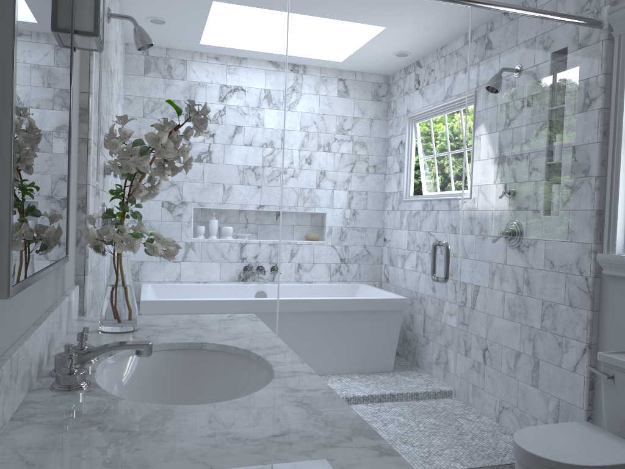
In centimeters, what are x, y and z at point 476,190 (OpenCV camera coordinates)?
(174, -47, 576)

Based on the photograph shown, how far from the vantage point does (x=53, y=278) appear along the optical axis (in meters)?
1.47

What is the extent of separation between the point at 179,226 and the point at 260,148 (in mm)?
1377

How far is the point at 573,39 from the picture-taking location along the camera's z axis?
241 inches

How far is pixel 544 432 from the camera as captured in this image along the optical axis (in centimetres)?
207

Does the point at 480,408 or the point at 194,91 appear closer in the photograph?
the point at 480,408

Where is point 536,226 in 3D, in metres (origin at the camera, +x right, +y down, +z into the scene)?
(2.21, -0.08, 5.35)

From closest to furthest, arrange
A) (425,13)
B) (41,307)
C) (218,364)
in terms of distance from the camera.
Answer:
1. (41,307)
2. (218,364)
3. (425,13)

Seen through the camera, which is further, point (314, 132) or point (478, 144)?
point (314, 132)

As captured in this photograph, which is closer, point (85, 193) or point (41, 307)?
point (41, 307)

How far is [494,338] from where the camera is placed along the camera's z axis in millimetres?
5073

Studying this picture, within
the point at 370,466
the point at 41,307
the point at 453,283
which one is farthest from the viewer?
the point at 453,283

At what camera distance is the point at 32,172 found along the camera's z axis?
3.42 feet

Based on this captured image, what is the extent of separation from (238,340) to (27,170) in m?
0.81

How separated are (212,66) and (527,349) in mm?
4974

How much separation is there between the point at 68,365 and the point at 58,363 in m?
0.16

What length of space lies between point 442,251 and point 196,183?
293cm

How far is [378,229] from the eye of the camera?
6.51m

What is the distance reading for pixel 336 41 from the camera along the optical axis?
7.13 meters

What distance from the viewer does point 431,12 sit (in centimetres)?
642

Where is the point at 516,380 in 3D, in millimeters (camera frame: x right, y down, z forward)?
(1856, 1323, 4920)

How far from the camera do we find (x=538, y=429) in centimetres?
210

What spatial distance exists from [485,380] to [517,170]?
2191 millimetres
